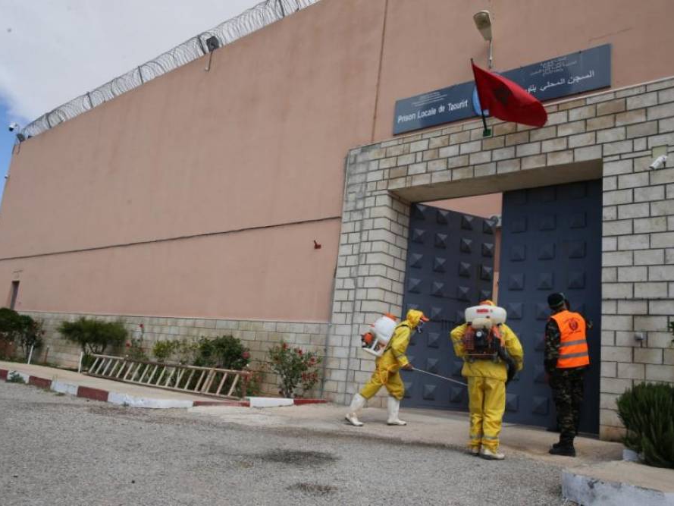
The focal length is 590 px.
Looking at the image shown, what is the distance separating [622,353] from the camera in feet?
21.8

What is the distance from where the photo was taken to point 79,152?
719 inches

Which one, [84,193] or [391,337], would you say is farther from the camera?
[84,193]

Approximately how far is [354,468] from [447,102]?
6371mm

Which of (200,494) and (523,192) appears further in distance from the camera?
(523,192)

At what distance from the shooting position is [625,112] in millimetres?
7294

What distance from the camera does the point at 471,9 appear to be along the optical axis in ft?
30.7

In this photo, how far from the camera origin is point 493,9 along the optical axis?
908 cm

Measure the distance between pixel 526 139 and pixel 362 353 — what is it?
400 centimetres

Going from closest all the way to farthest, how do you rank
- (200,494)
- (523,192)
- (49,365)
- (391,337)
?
(200,494)
(391,337)
(523,192)
(49,365)

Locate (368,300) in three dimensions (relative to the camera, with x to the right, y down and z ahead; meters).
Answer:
(0.49, 0.74, 9.37)

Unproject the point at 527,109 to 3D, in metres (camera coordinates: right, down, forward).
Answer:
(2.54, -1.91, 7.87)

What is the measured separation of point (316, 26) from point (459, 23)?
134 inches

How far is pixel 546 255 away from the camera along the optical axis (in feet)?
27.2

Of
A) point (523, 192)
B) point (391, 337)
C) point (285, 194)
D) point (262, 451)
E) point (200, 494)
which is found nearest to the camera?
point (200, 494)

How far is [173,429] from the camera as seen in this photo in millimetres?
5843

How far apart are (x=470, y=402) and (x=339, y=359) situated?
12.9 ft

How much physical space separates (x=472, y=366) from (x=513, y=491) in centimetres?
167

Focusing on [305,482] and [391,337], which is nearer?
[305,482]

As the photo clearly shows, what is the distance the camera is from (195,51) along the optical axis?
1475cm

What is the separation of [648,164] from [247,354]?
684cm

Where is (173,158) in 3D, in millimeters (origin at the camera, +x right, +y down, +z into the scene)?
(-3920, -2271, 14364)

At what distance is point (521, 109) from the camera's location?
790cm
